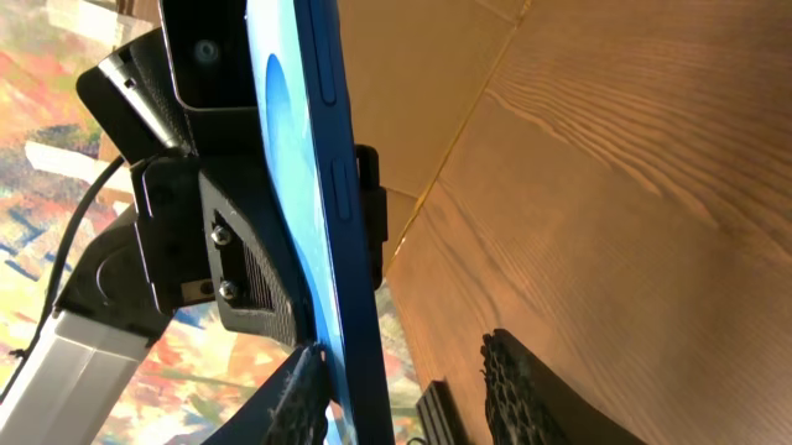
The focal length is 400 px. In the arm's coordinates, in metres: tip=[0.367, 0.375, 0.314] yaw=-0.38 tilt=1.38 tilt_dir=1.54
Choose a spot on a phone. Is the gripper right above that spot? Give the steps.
Phone: pixel (292, 25)
Where the gripper would land: (391, 367)
Gap right in the image ~ 0.049 m, after correcting for the viewing angle (in raw pixels, the point is left of the landing spot)
Gap up in the image ~ 0.030 m
Image right, in the arm's axes = (cos(yaw), sin(yaw)) = (cos(-0.38), sin(-0.38)) = (0.929, -0.371)
Image up, in the arm's axes = (-sin(yaw), cos(yaw)) = (0.371, 0.929)
Move = gap right * image right + gap up * image up = 0.049 * (0.929, -0.371) + 0.030 * (0.371, 0.929) = (0.057, 0.010) m
Target = tip + move = (0.367, 0.375) + (0.057, 0.010) = (0.424, 0.385) m
Length of the move = sqrt(0.057**2 + 0.010**2) = 0.058 m
Lined up (within 0.02 m)? 0.058 >= 0.02, so no
